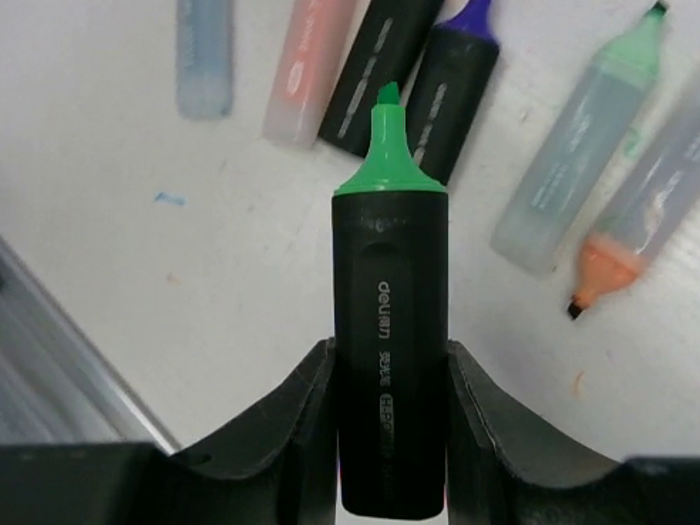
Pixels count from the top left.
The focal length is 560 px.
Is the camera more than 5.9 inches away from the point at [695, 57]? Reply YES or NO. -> YES
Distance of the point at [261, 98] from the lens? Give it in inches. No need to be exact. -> 10
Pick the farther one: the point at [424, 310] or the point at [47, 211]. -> point at [47, 211]
